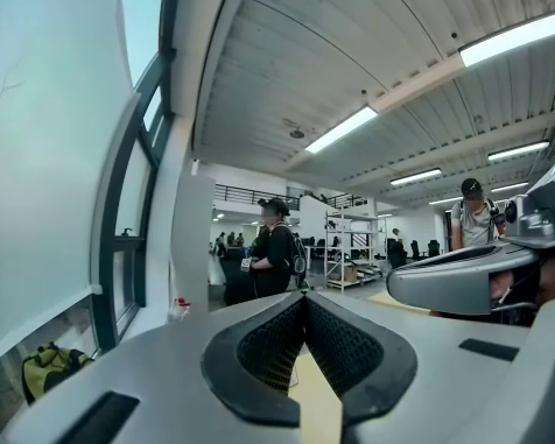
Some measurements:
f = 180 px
How far does the camera sit from the spot at <344, 231>, in metres? Return JSON. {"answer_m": 3.96}
Can you tell how far the spot at <459, 167> is from the camera, in metres? Return JSON. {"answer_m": 2.76}
Am I right that the spot at <331, 129> is closer to the camera than the spot at <220, 61>, or not? Return JSON. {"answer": false}
Which one is closer to the lens, the spot at <176, 164> or the spot at <352, 177>, in this image? Return JSON. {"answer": "spot at <176, 164>"}
Can you tell how far the spot at <327, 105> is from the camera, in metres? Return JSON. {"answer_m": 1.90}
How long would a straight line from the spot at <344, 231> to the spot at <331, 129> be, in metres? Return JSON. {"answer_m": 2.64}
